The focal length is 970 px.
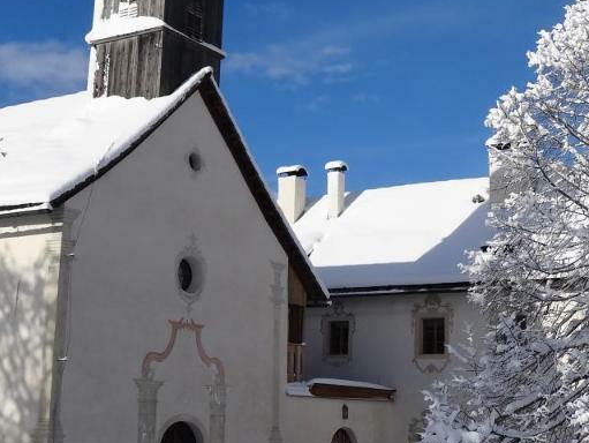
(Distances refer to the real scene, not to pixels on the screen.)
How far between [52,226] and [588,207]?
9033mm

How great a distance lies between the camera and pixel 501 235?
15151 millimetres

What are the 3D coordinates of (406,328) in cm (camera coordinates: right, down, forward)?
(318, 303, 2744)

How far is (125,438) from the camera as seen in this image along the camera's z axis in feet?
58.2

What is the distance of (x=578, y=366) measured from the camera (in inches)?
564

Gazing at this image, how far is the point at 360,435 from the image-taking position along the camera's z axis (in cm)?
2565

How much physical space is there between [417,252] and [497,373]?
45.4ft

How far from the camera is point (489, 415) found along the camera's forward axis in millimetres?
15281

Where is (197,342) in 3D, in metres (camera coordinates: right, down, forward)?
(-1.95, 2.44, 19.70)

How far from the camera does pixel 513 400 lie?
1488 centimetres

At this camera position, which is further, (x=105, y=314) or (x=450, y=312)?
(x=450, y=312)

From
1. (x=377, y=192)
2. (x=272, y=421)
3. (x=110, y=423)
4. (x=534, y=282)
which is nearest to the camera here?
(x=534, y=282)

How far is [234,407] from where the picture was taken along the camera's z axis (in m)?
20.5

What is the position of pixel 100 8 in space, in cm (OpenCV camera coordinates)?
(-460, -506, 2312)

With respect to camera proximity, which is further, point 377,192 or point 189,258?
point 377,192

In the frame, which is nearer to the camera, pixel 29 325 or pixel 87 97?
pixel 29 325

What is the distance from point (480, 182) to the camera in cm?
3100

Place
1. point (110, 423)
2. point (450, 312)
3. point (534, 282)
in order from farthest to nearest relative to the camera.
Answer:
point (450, 312), point (110, 423), point (534, 282)

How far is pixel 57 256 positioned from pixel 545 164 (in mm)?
8367

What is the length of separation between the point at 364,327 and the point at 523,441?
44.2ft

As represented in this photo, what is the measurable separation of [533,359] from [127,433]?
301 inches

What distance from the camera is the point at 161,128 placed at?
19.3m

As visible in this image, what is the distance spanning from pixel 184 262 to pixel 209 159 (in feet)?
7.56
